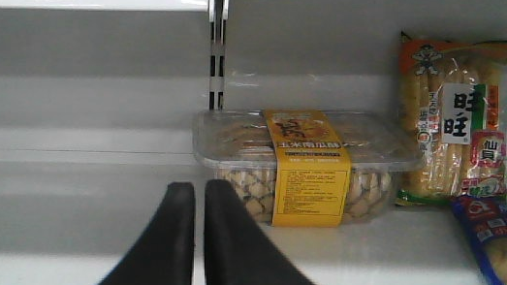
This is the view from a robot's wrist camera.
Forward distance along the approach axis, fingertips to the yellow label at [305, 165] in centimetres? Tell me briefly. About 32.6 cm.
How far sideways must you move the gripper to be aligned with the yellow label at [305, 165] in centimetres? Reply in plain English. Roughly 11.1 cm to the right for the yellow label at [305, 165].
